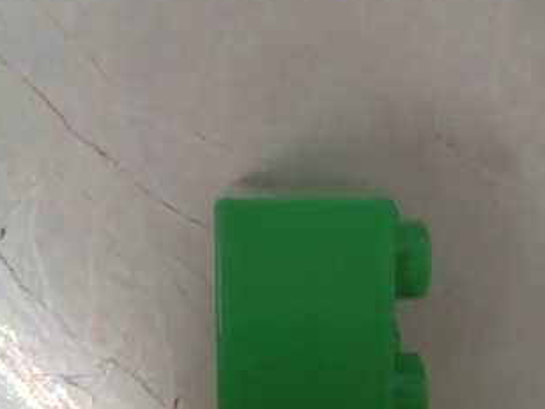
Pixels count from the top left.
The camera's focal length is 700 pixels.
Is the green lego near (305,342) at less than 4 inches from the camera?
yes
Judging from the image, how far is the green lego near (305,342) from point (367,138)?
1.6 inches
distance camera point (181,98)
4.1 inches
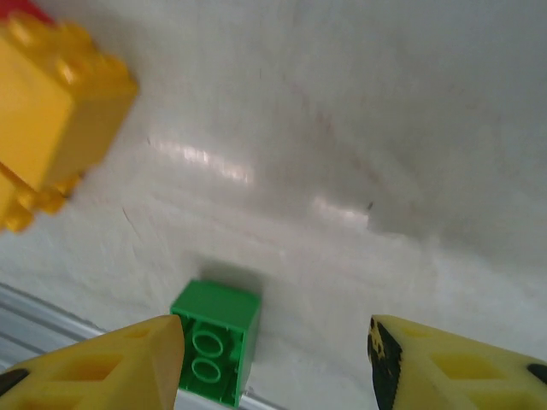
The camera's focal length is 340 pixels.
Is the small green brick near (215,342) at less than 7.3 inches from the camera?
yes
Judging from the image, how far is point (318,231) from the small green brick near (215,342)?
2.5 inches
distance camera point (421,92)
3.8 inches
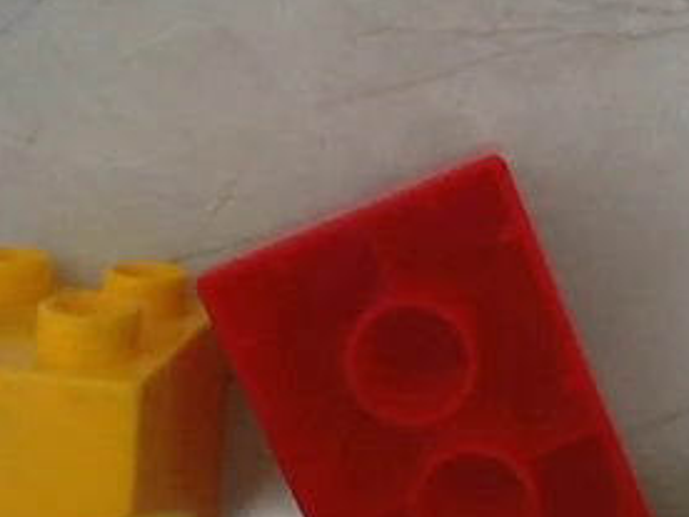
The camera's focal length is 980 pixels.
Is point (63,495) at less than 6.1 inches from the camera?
yes
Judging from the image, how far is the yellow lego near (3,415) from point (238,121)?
1.7 inches
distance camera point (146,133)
4.6 inches
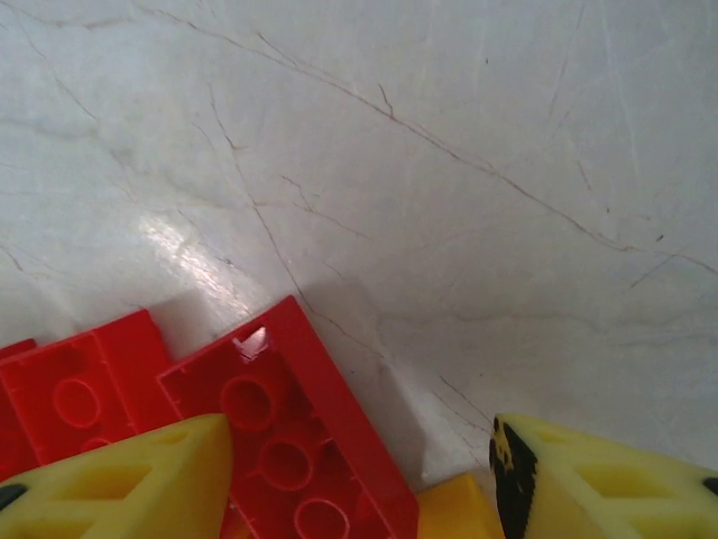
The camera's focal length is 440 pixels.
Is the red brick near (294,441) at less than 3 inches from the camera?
no
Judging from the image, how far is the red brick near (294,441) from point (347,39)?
3.6 inches
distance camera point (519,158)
3.9 inches
